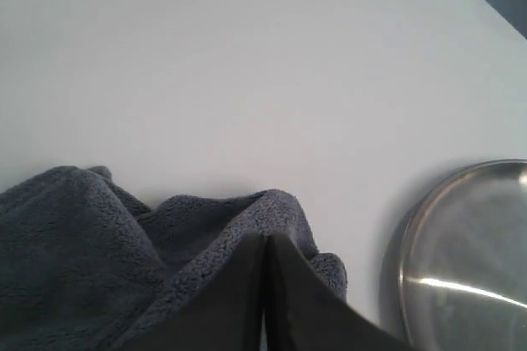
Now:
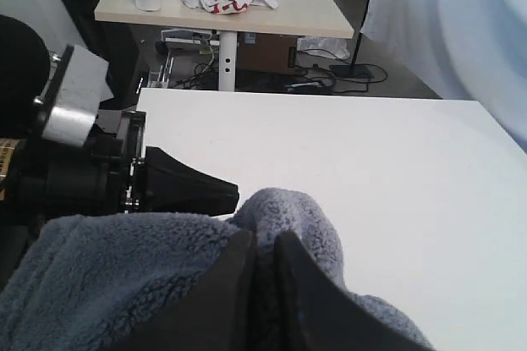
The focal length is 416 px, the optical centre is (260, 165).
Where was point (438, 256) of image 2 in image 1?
[284, 27]
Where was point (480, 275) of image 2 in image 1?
[334, 39]
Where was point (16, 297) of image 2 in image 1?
moved
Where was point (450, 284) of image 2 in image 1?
[298, 56]
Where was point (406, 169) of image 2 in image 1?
out of view
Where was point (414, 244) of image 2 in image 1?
[253, 18]
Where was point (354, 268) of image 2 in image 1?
[174, 59]
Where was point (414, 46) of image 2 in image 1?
out of view
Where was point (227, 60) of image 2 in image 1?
out of view
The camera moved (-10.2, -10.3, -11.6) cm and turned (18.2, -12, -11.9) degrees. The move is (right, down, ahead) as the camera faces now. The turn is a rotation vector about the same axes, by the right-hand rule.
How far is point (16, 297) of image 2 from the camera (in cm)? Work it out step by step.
Match in image 1: it moved, so can't triangulate
Estimated depth ≈ 13.2 cm
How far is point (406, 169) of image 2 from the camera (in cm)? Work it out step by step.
Match in image 1: out of view, so can't triangulate
Estimated depth ≈ 67.3 cm
